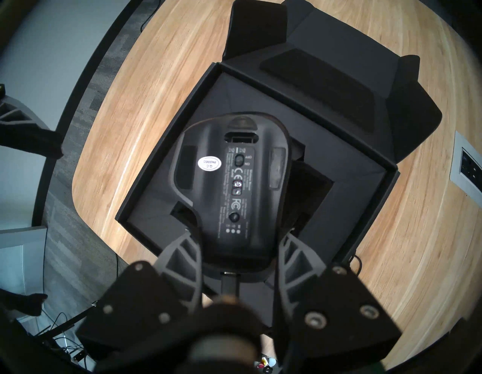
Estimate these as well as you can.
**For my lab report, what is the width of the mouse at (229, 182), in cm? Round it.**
The mouse at (229, 182) is roughly 7 cm across.

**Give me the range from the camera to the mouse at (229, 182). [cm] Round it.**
Looking through the camera, the mouse at (229, 182) is about 11 cm away.

